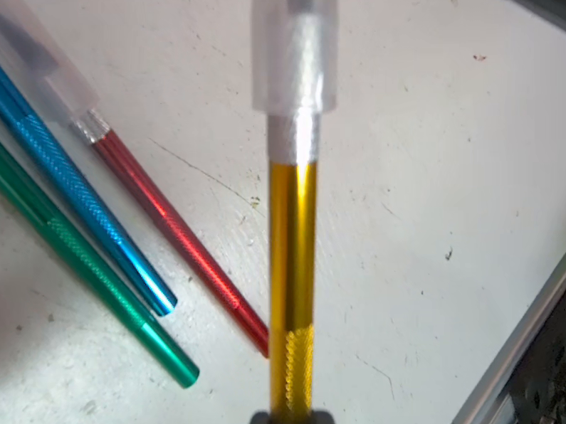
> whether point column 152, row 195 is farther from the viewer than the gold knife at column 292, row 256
Yep.
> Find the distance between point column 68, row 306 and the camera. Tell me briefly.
Close to 13.7cm.
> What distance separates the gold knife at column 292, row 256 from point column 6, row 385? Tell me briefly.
Approximately 9.5cm.
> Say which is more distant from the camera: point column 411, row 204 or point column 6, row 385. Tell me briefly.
Point column 411, row 204 is further.
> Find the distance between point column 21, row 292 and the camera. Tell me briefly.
About 12.9cm.
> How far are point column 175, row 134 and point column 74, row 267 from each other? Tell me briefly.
Close to 4.8cm.
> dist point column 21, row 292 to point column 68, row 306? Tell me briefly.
About 1.3cm, straight-line.
